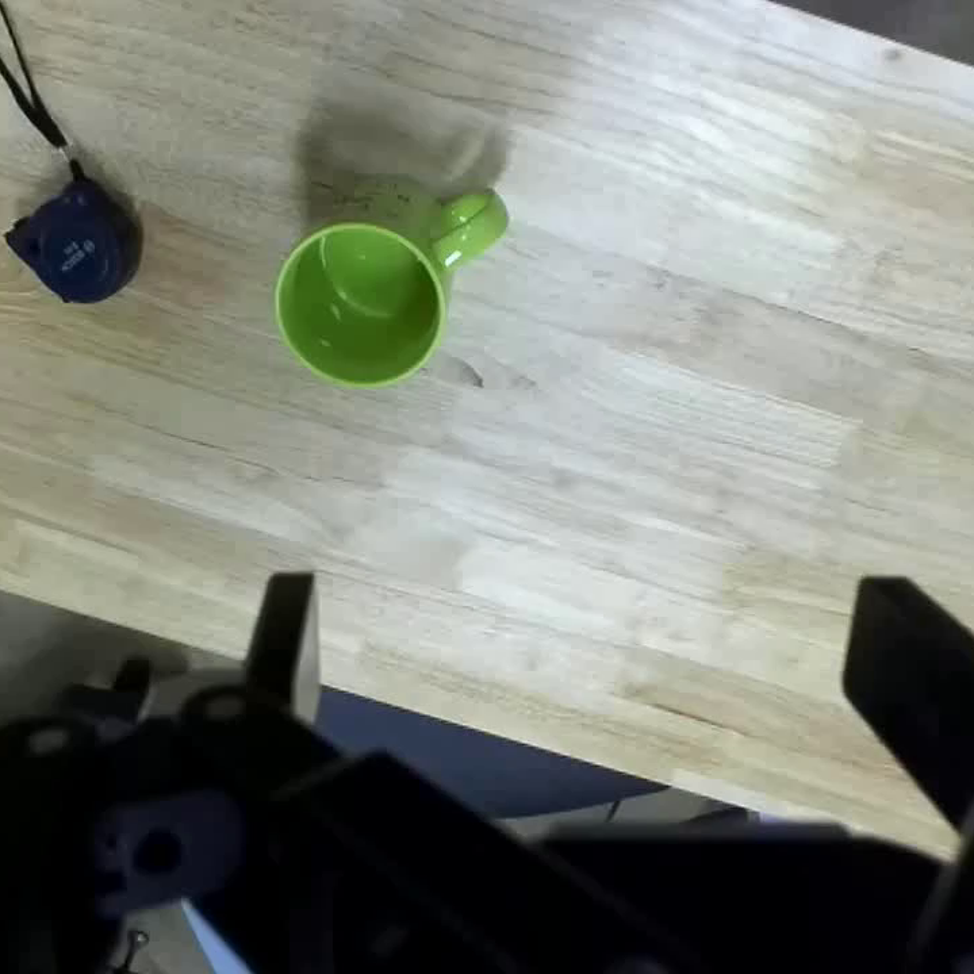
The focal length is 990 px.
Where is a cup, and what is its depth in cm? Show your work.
Position in the image: (364, 279)
Edge pixels: (319, 374), (427, 191)
Size in the image = √((427 - 319)² + (374 - 191)²) = 212 px
True size ≈ 11.5 cm
Depth = focal length · true size / size in the image = 990 · 11.5 / 212 = 53.7 cm
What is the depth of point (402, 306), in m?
0.57
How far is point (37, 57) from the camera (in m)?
0.54
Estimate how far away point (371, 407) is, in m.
0.62
